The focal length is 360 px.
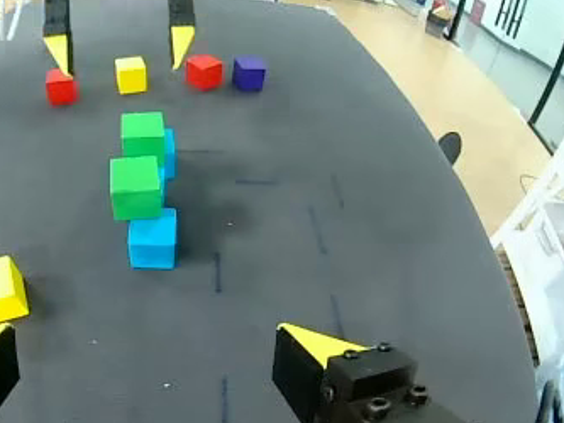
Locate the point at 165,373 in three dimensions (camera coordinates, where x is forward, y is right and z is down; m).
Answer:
(0.189, -0.063, 0.097)

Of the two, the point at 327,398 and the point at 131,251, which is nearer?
the point at 327,398

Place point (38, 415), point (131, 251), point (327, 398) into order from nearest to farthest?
point (327, 398) → point (38, 415) → point (131, 251)

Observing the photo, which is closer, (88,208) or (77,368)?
(77,368)

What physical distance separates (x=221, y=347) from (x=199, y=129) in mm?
212

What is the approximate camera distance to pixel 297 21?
0.607m

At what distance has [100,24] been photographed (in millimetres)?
463

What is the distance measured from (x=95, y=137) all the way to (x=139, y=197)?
0.466 feet

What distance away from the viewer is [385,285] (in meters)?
0.275

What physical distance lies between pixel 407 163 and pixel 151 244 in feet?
0.975

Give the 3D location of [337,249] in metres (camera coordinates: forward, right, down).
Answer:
(0.285, 0.046, 0.030)

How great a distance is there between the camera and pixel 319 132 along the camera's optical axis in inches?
14.90

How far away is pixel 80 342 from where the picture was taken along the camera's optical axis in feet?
0.597

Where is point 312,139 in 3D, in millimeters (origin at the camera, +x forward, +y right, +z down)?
(368, 34, -73)

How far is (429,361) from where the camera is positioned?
0.243 meters

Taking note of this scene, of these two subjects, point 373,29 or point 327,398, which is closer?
point 327,398

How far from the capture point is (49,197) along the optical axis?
0.240 m

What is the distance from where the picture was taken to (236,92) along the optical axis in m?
0.393

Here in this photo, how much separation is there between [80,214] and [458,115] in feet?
9.195

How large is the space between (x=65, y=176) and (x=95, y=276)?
0.339 feet

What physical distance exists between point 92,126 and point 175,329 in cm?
22.0

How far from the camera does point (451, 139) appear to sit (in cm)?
82.4

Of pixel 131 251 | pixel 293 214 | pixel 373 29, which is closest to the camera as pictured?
pixel 131 251
